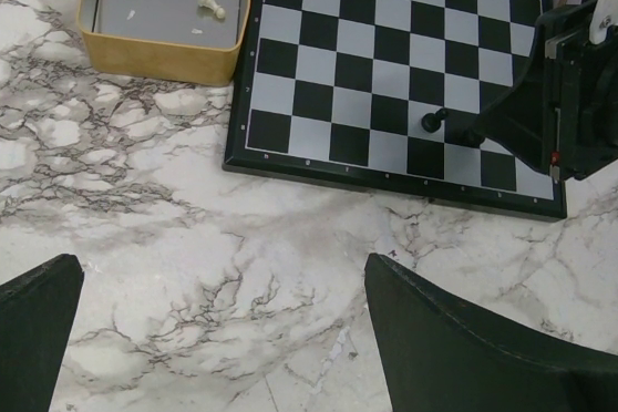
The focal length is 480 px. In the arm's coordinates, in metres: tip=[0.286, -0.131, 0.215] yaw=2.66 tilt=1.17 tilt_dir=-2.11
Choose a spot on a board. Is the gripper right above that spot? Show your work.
Board: pixel (391, 32)
Spot straight below the gripper: (191, 313)
Error right in the picture ≈ 0.159 m
Error up in the picture ≈ 0.229 m
Picture right, in the arm's axes = (cos(yaw), sin(yaw)) = (cos(2.66), sin(2.66)) = (-0.886, 0.463)
Picture up, in the arm's axes = (-sin(yaw), cos(yaw)) = (-0.463, -0.886)
Move = error right · picture right + error up · picture up = 0.159 · (-0.886, 0.463) + 0.229 · (-0.463, -0.886) = (-0.247, -0.129) m
Goal = tip + move = (0.286, -0.131) + (-0.247, -0.129) = (0.039, -0.260) m
Length of the move = √((-0.247)² + (-0.129)²) = 0.279 m
Lined up (within 0.02 m)? 0.279 ≥ 0.02, so no
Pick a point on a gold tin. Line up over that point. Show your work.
Gold tin: pixel (161, 43)
Spot straight below the gripper: (191, 313)
Error right in the picture ≈ -0.029 m
Error up in the picture ≈ 0.179 m
Picture right, in the arm's axes = (cos(yaw), sin(yaw)) = (cos(2.66), sin(2.66)) = (-0.886, 0.463)
Picture up, in the arm's axes = (-sin(yaw), cos(yaw)) = (-0.463, -0.886)
Move = error right · picture right + error up · picture up = -0.029 · (-0.886, 0.463) + 0.179 · (-0.463, -0.886) = (-0.057, -0.172) m
Goal = tip + move = (0.286, -0.131) + (-0.057, -0.172) = (0.229, -0.303) m
Length of the move = √((-0.057)² + (-0.172)²) = 0.181 m
Already lined up (within 0.02 m)? 0.181 ≥ 0.02, so no
